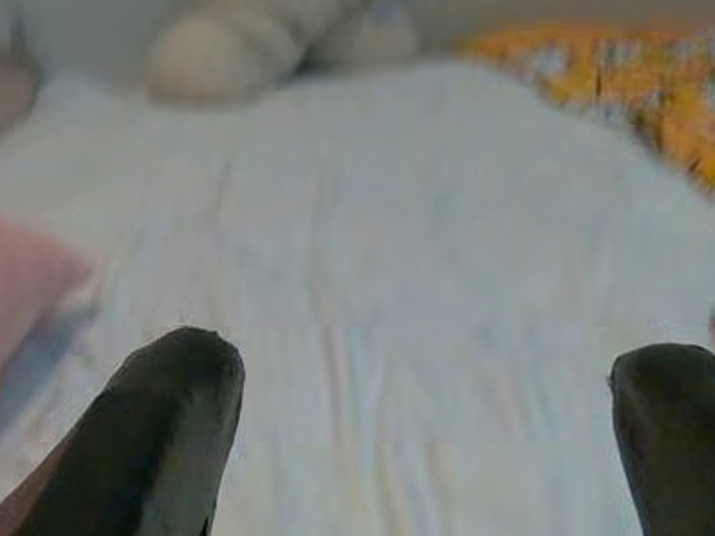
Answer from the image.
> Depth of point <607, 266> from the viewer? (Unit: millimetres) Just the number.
563
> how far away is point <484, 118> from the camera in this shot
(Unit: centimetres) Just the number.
93.8
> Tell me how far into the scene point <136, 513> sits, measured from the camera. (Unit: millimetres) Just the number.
62
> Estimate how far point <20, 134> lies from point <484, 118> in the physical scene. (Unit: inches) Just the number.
23.3
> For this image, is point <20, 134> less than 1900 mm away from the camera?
Yep
